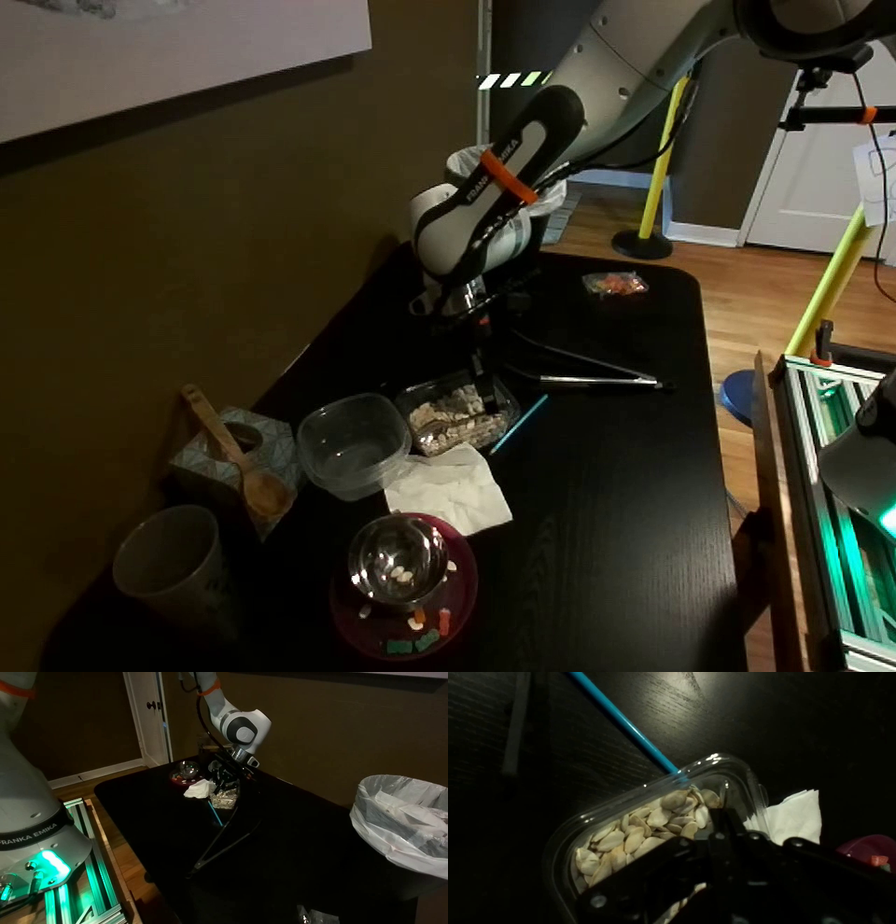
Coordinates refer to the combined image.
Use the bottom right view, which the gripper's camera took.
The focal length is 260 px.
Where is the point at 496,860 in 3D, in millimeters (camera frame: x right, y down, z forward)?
(-120, 41, 173)

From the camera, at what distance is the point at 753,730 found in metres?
0.248

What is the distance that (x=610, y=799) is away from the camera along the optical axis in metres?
0.199

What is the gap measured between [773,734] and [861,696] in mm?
145

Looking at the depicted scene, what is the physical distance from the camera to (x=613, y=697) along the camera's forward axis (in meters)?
0.193

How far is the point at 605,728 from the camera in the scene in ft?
0.634

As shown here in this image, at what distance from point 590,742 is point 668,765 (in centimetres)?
6.3

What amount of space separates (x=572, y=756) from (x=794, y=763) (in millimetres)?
219

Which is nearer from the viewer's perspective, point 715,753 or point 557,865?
point 557,865

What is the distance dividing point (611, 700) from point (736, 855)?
15.0 centimetres

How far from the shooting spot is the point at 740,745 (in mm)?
243

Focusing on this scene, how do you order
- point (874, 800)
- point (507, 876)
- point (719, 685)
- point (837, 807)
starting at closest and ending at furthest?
point (507, 876)
point (719, 685)
point (837, 807)
point (874, 800)

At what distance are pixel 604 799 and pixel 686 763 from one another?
0.075m

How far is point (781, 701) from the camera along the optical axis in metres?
0.259

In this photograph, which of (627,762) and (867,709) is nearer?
(627,762)

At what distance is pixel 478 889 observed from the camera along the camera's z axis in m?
0.171

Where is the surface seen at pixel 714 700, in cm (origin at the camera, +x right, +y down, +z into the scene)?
(3.6, -8.8, 22.8)

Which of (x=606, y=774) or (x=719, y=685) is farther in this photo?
(x=719, y=685)

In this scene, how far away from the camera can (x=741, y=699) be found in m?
0.239

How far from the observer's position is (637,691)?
200 mm

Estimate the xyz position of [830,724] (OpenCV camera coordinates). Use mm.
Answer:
(177, -85, 290)

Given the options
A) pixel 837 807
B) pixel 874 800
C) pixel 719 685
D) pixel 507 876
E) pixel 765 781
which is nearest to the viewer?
pixel 507 876

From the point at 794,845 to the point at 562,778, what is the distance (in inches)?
6.10
